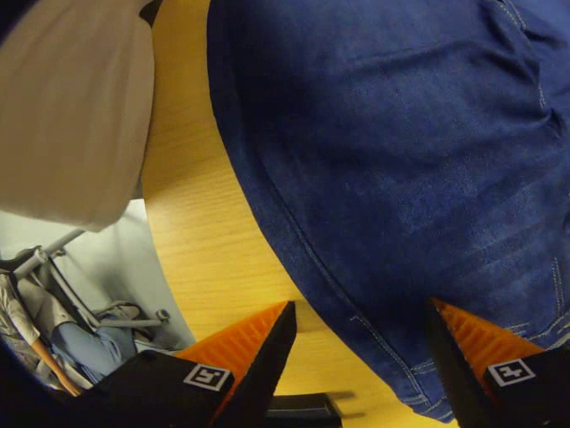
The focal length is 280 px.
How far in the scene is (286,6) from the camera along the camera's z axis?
11.4cm

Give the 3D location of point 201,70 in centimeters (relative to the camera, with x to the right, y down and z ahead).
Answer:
(-5.5, -9.1, 13.1)

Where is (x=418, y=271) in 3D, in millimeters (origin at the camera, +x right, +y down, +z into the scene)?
(63, 33, 116)

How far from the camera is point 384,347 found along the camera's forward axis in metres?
0.12

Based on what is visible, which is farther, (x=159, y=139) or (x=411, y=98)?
(x=159, y=139)

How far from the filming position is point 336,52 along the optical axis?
0.11 metres

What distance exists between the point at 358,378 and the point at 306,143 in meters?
0.16

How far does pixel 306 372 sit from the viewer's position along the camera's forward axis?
142mm

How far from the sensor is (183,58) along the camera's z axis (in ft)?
0.44

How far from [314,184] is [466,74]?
108 millimetres

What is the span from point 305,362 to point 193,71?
0.20 metres

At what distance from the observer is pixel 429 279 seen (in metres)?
0.12

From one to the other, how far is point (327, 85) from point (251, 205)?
0.07 meters

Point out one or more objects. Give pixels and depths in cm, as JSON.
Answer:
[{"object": "table", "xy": [198, 223], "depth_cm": 14.1}, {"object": "jeans", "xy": [424, 122], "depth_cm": 10.8}]

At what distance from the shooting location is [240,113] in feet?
0.41

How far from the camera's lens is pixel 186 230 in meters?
0.14
